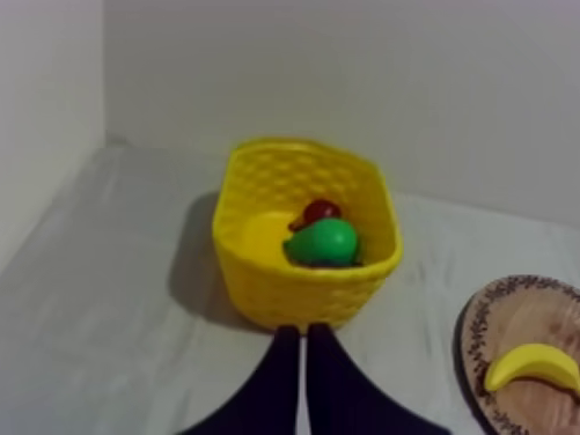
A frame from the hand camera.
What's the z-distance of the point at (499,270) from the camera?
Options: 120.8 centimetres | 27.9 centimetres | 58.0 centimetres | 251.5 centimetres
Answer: 58.0 centimetres
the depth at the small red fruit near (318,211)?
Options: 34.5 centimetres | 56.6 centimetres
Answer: 56.6 centimetres
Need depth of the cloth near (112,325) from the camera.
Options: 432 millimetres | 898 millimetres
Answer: 432 millimetres
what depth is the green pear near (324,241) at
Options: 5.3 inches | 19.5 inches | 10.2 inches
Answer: 19.5 inches
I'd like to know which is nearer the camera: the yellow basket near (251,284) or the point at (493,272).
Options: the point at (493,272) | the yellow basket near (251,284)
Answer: the yellow basket near (251,284)
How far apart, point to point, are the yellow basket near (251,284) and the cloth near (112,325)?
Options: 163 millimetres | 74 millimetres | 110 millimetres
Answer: 163 millimetres
